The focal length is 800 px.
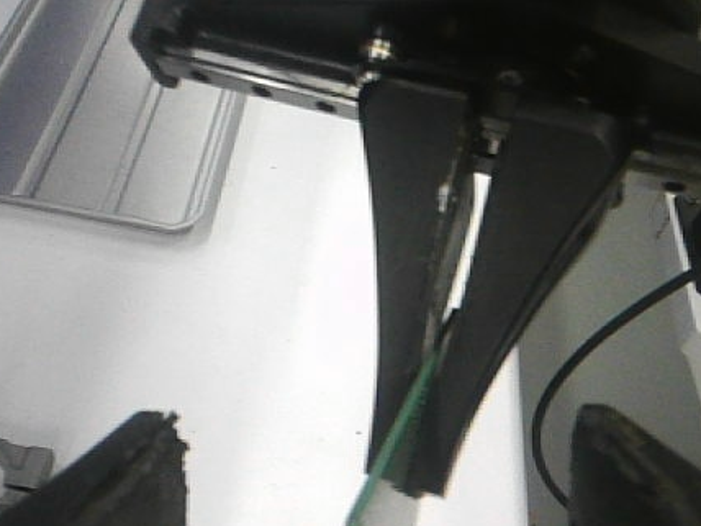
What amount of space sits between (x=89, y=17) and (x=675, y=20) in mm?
475

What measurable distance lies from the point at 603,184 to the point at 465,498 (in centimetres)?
27.1

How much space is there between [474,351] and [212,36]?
8.7cm

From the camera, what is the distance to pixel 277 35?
171 mm

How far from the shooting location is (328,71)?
6.67 inches

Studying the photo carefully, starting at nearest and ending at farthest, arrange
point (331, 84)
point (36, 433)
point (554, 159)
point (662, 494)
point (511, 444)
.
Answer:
point (662, 494) → point (554, 159) → point (331, 84) → point (36, 433) → point (511, 444)

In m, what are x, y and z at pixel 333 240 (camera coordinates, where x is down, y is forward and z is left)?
(-0.013, 0.465, 0.010)

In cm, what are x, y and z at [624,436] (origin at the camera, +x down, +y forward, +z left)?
(2.3, 10.4, -3.6)

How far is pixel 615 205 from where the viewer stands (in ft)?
0.492

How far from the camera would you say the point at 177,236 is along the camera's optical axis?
1.467 feet

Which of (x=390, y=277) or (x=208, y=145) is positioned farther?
(x=208, y=145)

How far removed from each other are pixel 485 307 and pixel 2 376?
1.000ft

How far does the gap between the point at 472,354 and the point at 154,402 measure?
272 mm

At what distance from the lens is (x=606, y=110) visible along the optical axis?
0.481 ft

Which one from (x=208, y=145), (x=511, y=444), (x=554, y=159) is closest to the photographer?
(x=554, y=159)

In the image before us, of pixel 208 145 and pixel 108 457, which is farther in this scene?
pixel 208 145

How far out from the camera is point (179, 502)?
0.370 ft

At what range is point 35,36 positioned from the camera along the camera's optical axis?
0.523 m

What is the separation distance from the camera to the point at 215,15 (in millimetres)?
172

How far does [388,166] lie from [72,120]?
381 millimetres

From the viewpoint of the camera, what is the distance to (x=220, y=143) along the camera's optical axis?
49.4 centimetres

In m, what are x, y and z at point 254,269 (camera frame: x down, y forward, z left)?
(0.004, 0.442, 0.053)
